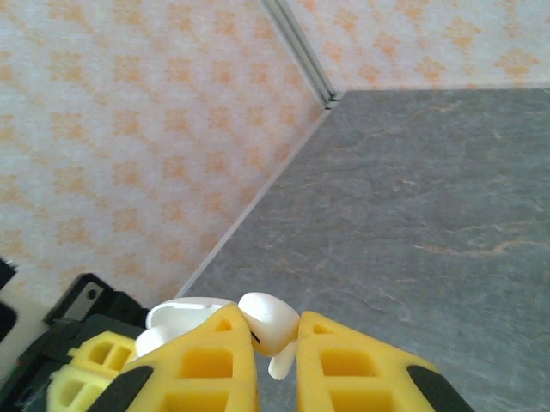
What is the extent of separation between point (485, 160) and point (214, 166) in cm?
51.7

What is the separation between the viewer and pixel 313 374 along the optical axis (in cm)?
6.1

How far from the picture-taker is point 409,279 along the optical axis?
17.14 inches

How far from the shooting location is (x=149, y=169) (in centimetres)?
66.7

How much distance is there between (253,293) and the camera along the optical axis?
89 mm

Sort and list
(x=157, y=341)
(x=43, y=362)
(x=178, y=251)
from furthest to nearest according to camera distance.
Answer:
(x=178, y=251) > (x=43, y=362) > (x=157, y=341)

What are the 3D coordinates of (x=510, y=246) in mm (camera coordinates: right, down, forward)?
(274, 51, 392)

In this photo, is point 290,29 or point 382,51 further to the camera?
point 290,29

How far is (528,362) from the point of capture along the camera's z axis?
1.051ft

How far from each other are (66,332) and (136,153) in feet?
1.718

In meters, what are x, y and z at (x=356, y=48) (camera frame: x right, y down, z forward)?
(0.163, -0.326, 0.703)

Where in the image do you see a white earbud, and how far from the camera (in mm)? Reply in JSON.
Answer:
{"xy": [268, 321], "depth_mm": 83}

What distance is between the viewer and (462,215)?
450 millimetres

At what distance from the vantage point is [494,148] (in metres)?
0.484

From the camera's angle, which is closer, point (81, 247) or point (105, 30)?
point (105, 30)

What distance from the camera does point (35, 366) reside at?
0.167m

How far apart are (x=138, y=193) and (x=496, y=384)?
2.060ft

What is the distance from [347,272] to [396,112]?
1.138 ft
